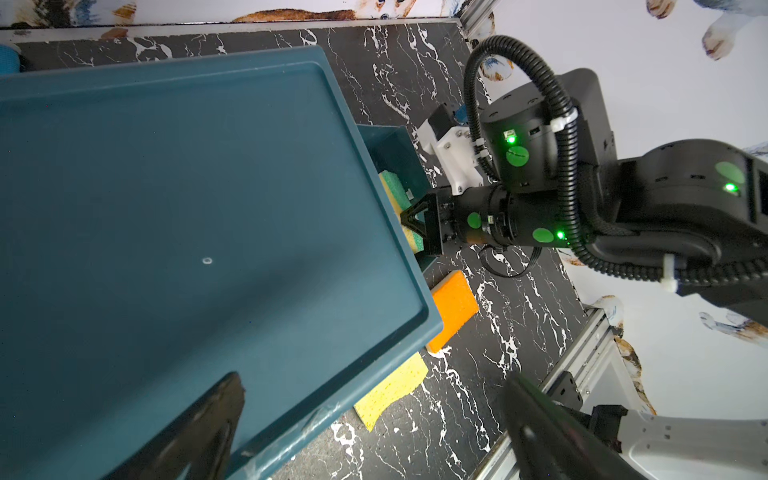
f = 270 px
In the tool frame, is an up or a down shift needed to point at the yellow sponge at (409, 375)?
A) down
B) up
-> A)
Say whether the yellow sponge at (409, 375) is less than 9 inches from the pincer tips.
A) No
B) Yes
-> A)
